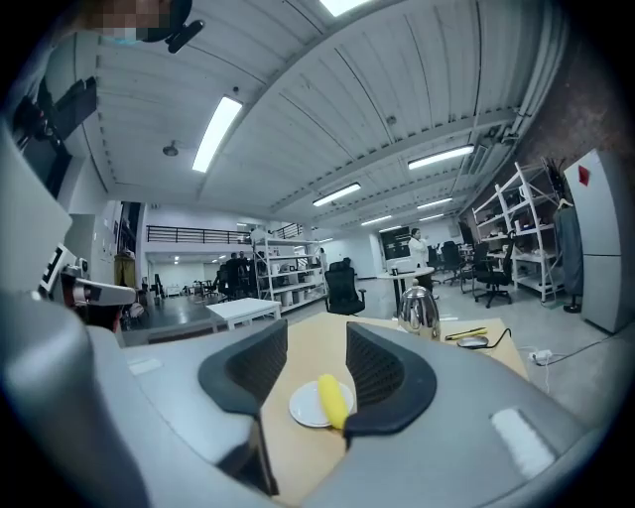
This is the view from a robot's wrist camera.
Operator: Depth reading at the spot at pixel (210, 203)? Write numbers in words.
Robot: two hundred eighty-one centimetres
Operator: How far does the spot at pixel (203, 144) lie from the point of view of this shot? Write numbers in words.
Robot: one hundred seventeen centimetres
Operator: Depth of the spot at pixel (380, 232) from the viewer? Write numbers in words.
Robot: five hundred twelve centimetres
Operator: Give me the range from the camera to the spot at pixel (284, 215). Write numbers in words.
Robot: four hundred forty-two centimetres
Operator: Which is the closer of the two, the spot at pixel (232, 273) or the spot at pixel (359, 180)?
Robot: the spot at pixel (359, 180)
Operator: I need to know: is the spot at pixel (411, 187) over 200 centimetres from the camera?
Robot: yes
